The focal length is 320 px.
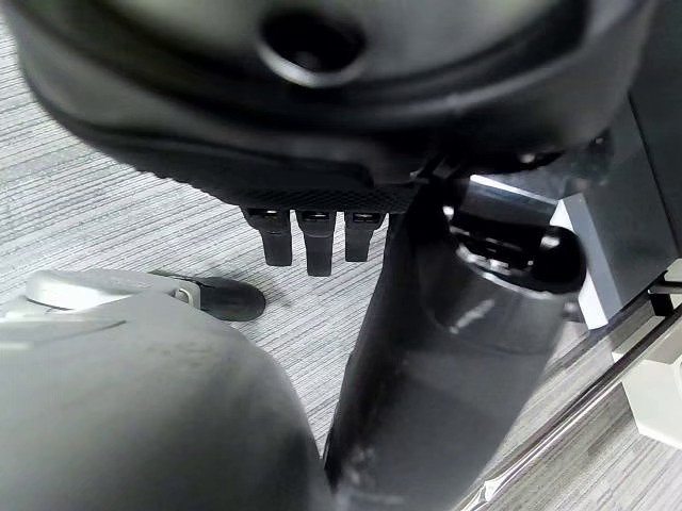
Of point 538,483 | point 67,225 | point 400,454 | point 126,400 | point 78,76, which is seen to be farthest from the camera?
point 538,483

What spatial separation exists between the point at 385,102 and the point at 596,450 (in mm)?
1148

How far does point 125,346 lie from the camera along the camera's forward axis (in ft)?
0.530

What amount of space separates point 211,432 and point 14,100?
662mm

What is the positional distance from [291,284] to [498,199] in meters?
0.567

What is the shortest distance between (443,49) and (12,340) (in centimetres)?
21.2

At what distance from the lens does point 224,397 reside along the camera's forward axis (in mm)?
141

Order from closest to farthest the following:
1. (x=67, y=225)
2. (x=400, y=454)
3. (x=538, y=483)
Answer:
(x=400, y=454) → (x=67, y=225) → (x=538, y=483)

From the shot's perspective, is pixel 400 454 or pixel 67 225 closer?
pixel 400 454

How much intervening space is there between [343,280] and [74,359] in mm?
510

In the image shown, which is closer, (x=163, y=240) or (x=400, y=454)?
(x=400, y=454)

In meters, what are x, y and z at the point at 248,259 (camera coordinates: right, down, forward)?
(-0.193, -0.016, 0.579)

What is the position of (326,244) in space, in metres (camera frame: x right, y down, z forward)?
(-0.014, -0.011, 0.153)

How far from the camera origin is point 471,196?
0.066 metres

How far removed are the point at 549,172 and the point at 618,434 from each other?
117.9 cm

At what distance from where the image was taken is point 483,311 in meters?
0.063

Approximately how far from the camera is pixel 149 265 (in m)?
0.538

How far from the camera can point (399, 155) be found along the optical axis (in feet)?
0.198

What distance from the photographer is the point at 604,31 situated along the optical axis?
0.041m

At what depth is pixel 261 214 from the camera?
0.368 ft

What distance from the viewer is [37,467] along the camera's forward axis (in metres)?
0.092

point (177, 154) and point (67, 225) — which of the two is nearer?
point (177, 154)

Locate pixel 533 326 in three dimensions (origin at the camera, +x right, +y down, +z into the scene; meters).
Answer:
(0.034, 0.011, 0.063)
